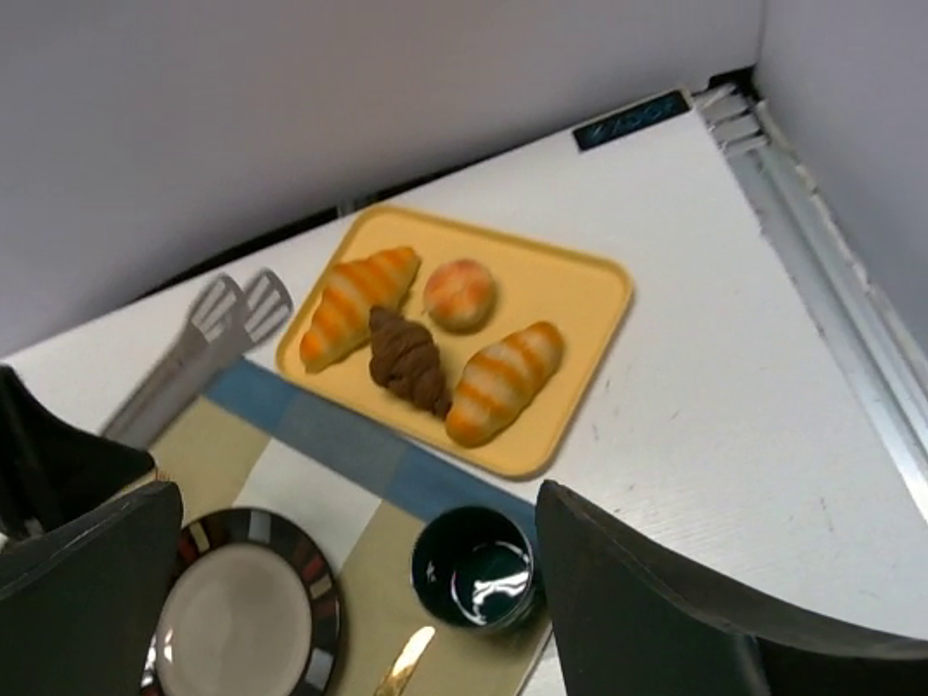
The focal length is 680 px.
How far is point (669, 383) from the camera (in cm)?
55.5
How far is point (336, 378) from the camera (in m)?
0.669
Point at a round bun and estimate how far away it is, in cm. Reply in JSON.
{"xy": [459, 295], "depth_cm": 61.7}
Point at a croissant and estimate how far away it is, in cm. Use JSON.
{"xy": [509, 371], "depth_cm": 57.0}
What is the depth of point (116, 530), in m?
0.115
